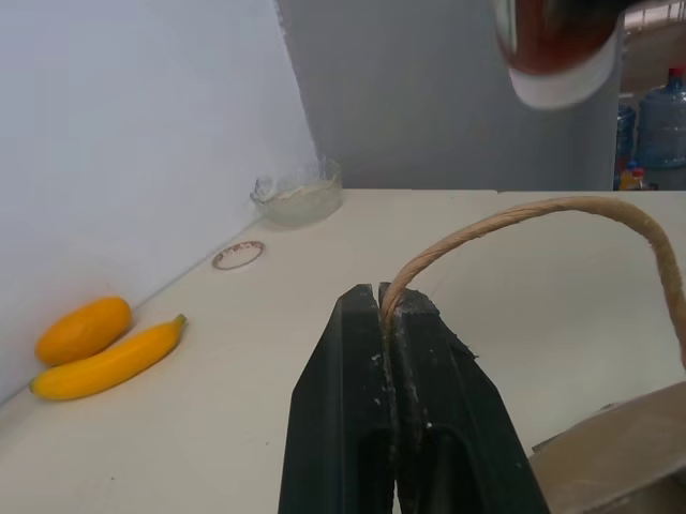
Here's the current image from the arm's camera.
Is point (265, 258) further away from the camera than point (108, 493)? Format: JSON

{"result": true}

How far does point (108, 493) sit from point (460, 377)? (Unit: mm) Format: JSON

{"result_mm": 375}

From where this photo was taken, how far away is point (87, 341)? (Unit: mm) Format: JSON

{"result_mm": 493}

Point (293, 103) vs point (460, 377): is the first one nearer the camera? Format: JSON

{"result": false}

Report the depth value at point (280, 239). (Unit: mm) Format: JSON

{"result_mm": 681}

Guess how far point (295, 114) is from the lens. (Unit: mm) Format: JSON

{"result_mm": 809}

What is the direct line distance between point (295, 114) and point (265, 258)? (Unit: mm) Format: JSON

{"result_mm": 330}

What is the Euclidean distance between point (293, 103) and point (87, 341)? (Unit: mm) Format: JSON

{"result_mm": 541}

